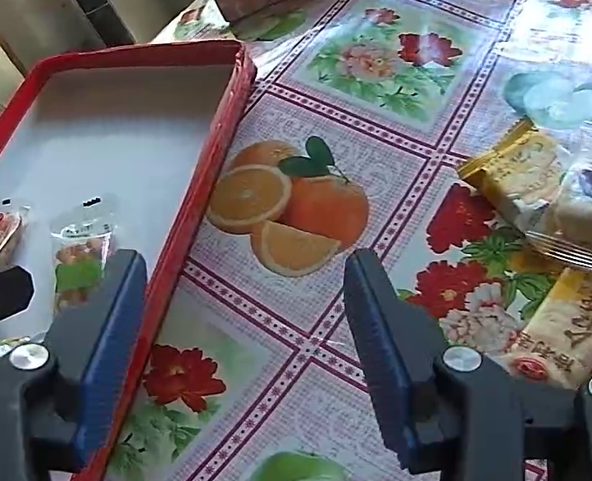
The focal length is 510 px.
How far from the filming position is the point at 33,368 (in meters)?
0.076

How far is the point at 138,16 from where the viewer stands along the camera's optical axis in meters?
1.844

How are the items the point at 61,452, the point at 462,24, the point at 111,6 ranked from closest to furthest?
the point at 61,452 < the point at 462,24 < the point at 111,6

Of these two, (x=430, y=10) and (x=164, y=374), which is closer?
(x=164, y=374)

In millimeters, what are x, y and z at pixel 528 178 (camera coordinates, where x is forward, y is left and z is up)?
(219, -110, 25)

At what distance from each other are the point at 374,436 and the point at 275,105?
0.669ft

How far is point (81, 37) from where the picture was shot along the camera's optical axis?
198.1 cm

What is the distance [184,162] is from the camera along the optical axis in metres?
0.292

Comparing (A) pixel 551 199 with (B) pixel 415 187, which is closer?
(A) pixel 551 199

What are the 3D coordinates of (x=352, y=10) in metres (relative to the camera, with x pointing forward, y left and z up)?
(0.336, -0.044, 0.164)

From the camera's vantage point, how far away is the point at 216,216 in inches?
10.83

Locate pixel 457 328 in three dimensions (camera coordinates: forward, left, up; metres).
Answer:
(0.211, -0.070, -0.040)

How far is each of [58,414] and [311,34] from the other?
31.5 cm

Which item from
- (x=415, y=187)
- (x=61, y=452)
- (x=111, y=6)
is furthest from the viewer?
(x=111, y=6)

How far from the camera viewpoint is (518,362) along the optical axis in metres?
0.176

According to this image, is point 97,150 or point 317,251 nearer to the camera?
point 317,251

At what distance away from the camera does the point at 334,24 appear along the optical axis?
331 millimetres

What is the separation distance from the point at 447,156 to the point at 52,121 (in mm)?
292

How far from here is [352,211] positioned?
26.3 centimetres

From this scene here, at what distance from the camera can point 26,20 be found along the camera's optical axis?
1.782 m

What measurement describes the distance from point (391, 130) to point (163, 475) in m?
0.219

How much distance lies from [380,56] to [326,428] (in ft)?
0.751

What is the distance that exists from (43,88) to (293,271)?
27.7 cm
